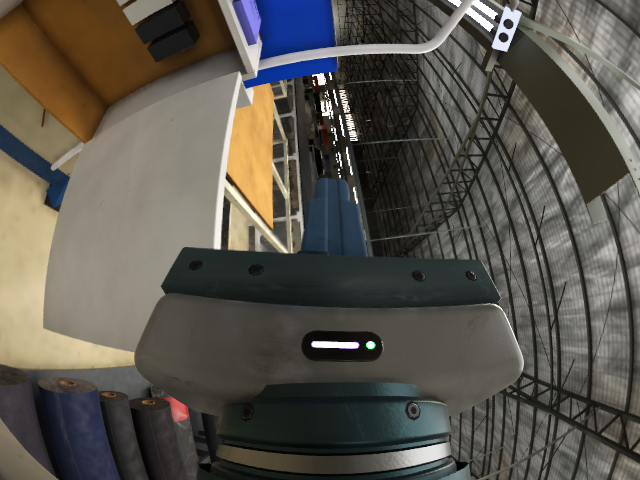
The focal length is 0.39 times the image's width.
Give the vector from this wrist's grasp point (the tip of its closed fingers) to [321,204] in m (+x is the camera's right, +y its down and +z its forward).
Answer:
(-0.006, 0.013, -0.034)

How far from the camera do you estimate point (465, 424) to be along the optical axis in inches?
300.52

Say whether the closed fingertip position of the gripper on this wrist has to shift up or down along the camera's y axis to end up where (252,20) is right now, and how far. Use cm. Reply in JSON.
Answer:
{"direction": "up", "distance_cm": 35.6}

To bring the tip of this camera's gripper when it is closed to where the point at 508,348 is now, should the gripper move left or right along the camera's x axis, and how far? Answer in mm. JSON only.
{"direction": "right", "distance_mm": 45}

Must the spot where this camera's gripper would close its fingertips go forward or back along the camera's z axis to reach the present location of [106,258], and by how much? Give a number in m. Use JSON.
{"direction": "forward", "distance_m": 0.098}

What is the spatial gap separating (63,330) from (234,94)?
0.49 m

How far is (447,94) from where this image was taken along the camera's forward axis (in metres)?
6.94

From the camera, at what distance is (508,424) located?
15.308 feet

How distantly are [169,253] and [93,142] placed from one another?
0.45 m

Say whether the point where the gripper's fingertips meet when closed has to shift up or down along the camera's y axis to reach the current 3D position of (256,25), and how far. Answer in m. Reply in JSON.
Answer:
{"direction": "up", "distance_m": 0.370}

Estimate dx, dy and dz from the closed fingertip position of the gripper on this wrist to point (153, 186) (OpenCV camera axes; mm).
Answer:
(-238, -42, 122)

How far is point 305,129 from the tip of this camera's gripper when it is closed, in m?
6.40

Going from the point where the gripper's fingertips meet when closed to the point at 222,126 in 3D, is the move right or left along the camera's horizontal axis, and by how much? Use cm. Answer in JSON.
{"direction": "left", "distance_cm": 14.2}

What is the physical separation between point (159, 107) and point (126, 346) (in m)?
0.41

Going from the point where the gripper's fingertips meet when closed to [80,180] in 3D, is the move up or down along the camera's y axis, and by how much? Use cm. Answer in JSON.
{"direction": "up", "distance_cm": 9.3}

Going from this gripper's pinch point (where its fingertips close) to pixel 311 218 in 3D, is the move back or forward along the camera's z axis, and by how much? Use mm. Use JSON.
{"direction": "back", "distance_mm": 43}

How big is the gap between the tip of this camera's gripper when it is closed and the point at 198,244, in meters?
0.17

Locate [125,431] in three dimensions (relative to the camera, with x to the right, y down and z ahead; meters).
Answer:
(-0.803, 0.790, 0.566)

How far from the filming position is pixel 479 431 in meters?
6.54

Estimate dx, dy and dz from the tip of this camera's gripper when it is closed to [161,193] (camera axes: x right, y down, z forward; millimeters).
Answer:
(-216, -30, 115)
